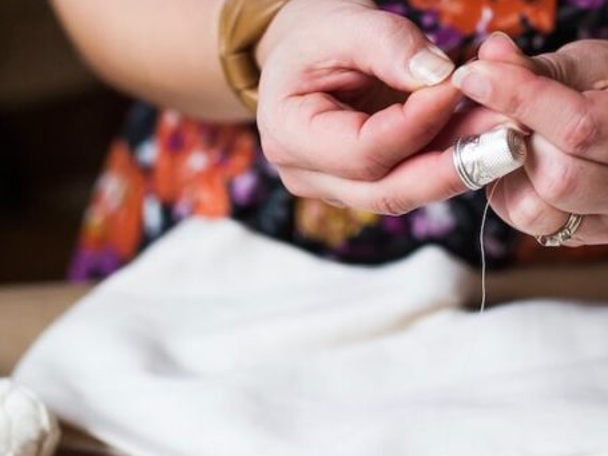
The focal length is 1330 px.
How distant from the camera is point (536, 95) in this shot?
1.81 ft

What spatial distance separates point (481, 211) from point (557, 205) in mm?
307

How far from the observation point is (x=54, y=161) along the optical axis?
2378mm

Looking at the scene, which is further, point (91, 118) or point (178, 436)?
point (91, 118)

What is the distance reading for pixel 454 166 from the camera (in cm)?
58

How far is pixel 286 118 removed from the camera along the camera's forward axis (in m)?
0.63

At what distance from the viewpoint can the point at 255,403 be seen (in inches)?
28.0

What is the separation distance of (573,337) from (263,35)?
239 mm

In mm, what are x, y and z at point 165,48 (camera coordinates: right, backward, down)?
(-84, -819, -109)

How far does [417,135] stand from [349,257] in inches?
13.4

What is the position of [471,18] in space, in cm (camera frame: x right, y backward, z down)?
(11, -84, -13)

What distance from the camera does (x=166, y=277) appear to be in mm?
829

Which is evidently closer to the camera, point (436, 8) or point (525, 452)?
point (525, 452)

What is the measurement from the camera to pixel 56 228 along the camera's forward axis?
7.79 feet

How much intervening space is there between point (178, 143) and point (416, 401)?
0.35 m

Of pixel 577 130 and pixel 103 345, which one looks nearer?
pixel 577 130

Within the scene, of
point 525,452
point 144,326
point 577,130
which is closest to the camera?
point 577,130

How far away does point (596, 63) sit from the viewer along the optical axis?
62 centimetres

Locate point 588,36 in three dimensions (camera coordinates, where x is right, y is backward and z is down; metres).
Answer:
(0.18, -0.85, -0.12)

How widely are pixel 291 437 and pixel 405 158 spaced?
0.57 feet

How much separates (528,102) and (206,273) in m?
0.33

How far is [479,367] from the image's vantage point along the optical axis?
726 mm

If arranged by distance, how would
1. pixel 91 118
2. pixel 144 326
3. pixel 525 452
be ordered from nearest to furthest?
pixel 525 452 → pixel 144 326 → pixel 91 118
